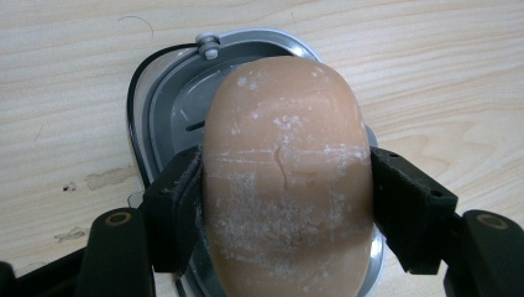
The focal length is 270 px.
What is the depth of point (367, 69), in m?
0.182
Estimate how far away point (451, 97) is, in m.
0.192
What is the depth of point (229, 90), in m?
0.077
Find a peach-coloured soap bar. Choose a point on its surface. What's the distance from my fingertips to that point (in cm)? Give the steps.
Where the fingertips would meet: pixel (284, 166), depth ≈ 11.4 cm
Peach-coloured soap bar: pixel (288, 178), depth ≈ 7.0 cm
Ahead = object depth − fingertip depth = 7.0 − 11.4 = -4.4 cm
Right of the fingertips ≈ -0.3 cm
Down from the fingertips ≈ 0.0 cm
Distance = √(ahead² + right² + down²) = √((-4.4)² + (-0.3)² + 0.0²) = 4.4 cm
